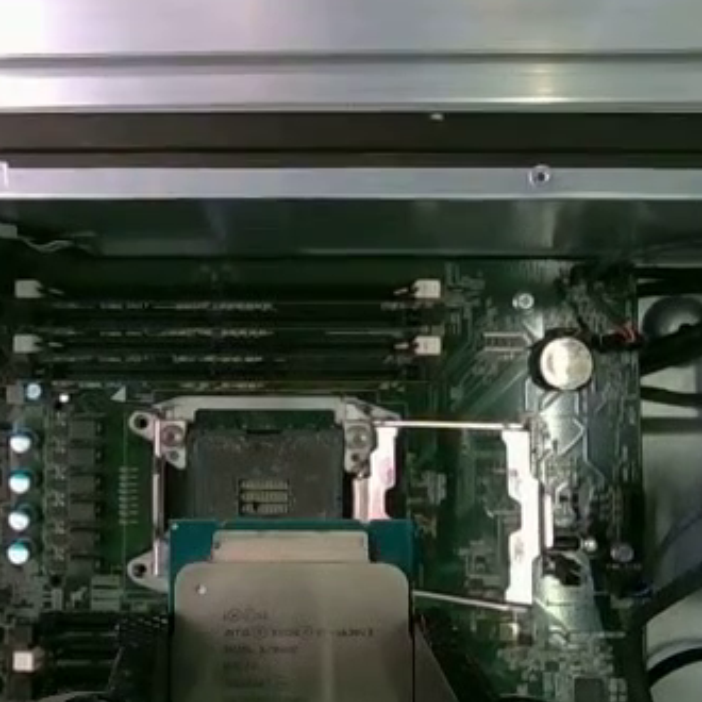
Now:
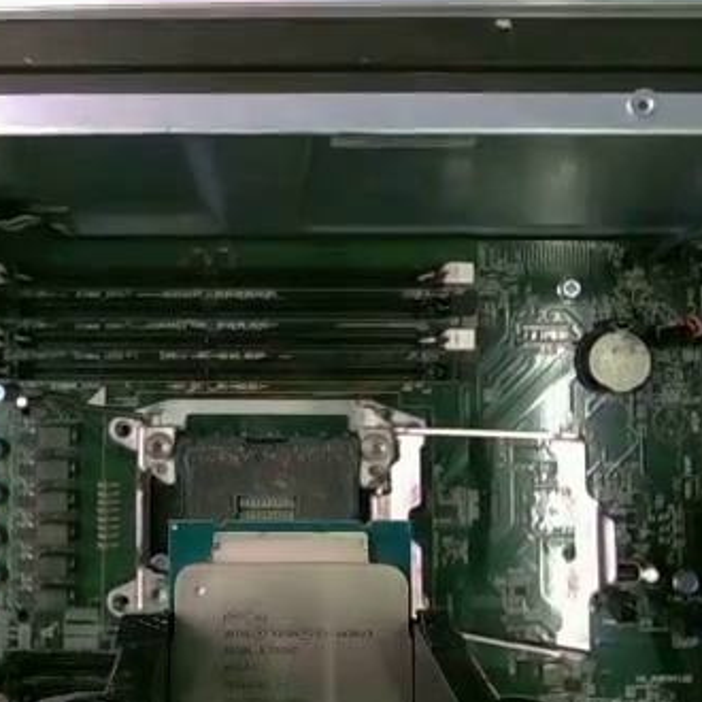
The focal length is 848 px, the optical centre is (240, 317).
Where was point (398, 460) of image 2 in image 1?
[376, 448]
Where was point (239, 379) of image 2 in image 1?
[240, 379]
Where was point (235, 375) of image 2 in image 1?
[237, 375]
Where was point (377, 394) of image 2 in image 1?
[358, 392]
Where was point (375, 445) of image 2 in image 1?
[357, 436]
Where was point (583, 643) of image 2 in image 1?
[527, 598]
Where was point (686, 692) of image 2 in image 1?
[622, 645]
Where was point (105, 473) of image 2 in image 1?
[126, 459]
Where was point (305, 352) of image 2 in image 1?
[297, 355]
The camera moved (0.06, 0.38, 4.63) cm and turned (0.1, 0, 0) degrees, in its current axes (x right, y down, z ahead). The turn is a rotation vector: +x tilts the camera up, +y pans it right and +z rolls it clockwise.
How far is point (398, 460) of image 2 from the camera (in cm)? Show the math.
Match in image 1: (376, 448)
Lens distortion: small
Corrected for the turn = (376, 448) rotated by (-0.1, 0, 0) degrees = (376, 450)
Shift in x = 376 - 398 = -22 px
Pixels from centre = 376 - 240 = 136 px
Depth = (focal length * move right - pixels from centre * move ahead) / shift = (848 * 0.06 - 136 * 4.63) / (-22) = (50.88 - 629.68) / (-22) = -578.8 / (-22) = 26.3 cm
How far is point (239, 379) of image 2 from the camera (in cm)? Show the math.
Match in image 1: (240, 379)
Lens distortion: small
Corrected for the turn = (240, 379) rotated by (-0.1, 0, 0) degrees = (240, 380)
Shift in x = 240 - 239 = 1 px, too small to triangulate
Depth by eye: about 27.6 cm
